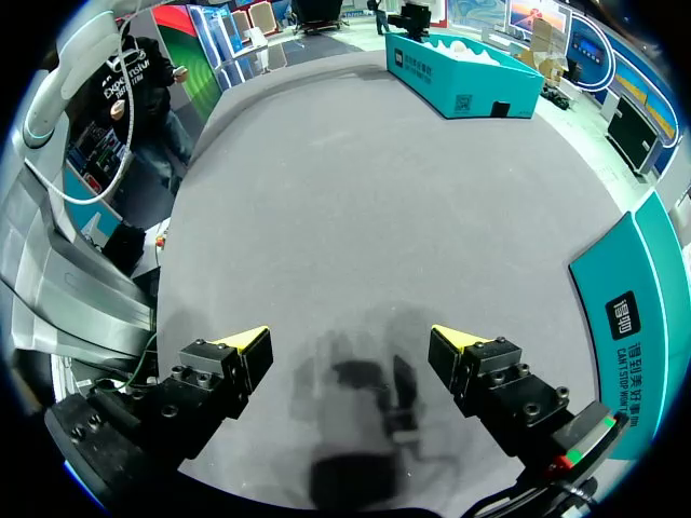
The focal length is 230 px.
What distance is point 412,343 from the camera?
21.7 centimetres

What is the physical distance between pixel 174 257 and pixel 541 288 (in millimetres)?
563

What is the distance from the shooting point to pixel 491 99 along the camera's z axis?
35.1 cm

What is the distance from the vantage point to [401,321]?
0.756ft

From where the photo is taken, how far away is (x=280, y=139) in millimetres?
417

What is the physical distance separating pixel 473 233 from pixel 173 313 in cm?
44.7

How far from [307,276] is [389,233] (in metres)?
0.113

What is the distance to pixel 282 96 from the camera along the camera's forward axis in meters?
0.542

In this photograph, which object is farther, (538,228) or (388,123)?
(388,123)

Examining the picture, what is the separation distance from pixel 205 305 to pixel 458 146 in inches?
18.95

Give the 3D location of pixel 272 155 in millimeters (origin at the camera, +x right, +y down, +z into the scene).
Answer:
(-146, -175, 393)

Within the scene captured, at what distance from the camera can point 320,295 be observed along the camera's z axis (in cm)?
25.5

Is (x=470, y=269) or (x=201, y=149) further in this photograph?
(x=201, y=149)

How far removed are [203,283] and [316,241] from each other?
0.593 feet

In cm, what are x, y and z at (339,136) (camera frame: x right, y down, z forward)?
(-1.9, -20.9, 39.3)

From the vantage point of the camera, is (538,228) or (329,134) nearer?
(538,228)

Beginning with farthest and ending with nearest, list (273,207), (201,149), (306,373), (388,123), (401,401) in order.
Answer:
(201,149), (388,123), (273,207), (306,373), (401,401)

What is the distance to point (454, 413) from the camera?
17.2 centimetres

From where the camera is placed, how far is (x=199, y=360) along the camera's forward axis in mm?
63

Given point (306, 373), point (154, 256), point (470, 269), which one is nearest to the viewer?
point (306, 373)

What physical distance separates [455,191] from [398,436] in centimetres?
32.1

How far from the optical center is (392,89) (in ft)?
1.592

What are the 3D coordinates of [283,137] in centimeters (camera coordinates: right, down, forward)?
(-13.7, -22.8, 42.0)
